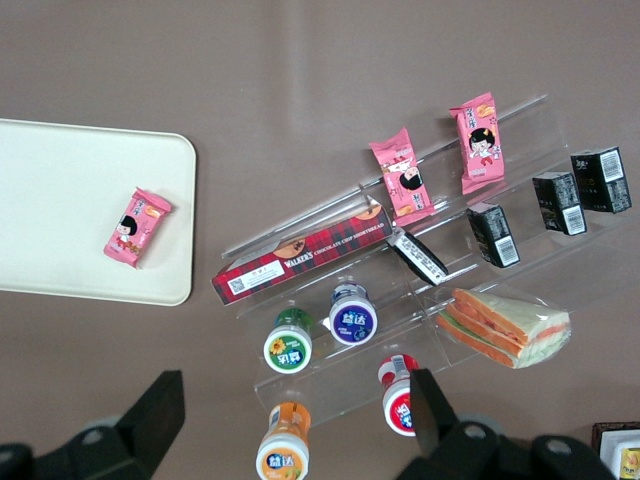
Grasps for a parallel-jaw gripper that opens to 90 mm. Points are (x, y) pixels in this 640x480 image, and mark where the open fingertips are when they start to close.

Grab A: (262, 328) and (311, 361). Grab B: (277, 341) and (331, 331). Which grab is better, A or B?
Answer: A

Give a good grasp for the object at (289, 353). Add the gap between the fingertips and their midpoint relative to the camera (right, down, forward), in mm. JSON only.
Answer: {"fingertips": [[260, 333], [320, 348]], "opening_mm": 76, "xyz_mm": [-42, 124, 476]}

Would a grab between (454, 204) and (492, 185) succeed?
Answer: No

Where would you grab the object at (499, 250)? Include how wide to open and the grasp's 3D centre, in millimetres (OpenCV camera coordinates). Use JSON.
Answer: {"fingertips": [[464, 242], [516, 228]], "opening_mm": 66, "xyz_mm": [206, -7, 476]}

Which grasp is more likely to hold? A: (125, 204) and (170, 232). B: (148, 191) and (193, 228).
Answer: A

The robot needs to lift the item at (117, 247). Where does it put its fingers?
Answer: [[119, 210], [165, 245]]

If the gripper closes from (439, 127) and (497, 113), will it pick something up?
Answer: Yes

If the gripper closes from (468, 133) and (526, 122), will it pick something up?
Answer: No

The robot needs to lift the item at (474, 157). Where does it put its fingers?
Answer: [[444, 159], [503, 130]]

